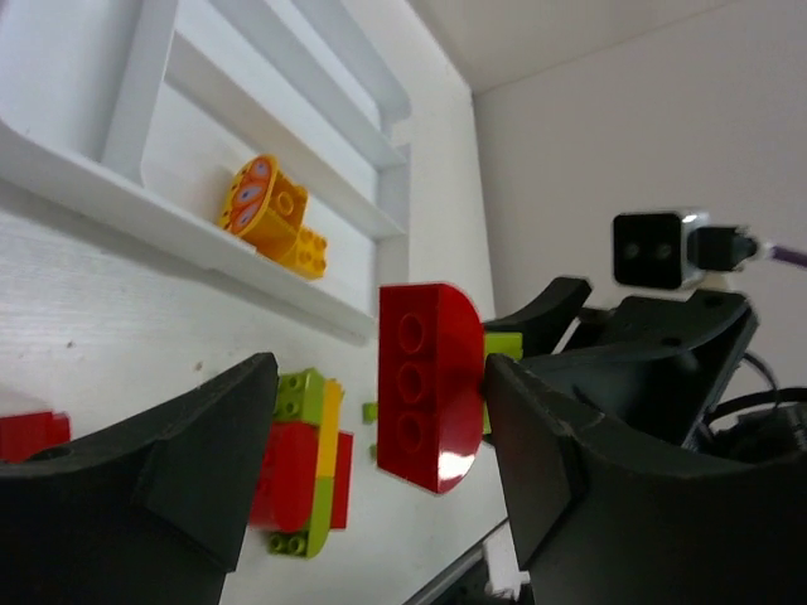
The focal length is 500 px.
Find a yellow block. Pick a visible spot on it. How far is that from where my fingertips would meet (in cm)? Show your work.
Where the fingertips would meet: pixel (386, 363), depth ~ 14.9 cm
Yellow block: pixel (329, 429), depth ~ 32.9 cm
Forward = object depth - fingertip depth = 32.9 - 14.9 = 18.0 cm
Right of the fingertips ~ -4.5 cm
Down from the fingertips ~ 6.3 cm
Distance = sqrt(forward**2 + right**2 + down**2) = sqrt(18.0**2 + (-4.5)**2 + 6.3**2) = 19.6 cm
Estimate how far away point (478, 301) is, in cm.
73.1
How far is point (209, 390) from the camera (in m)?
0.11
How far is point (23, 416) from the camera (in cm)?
16.1
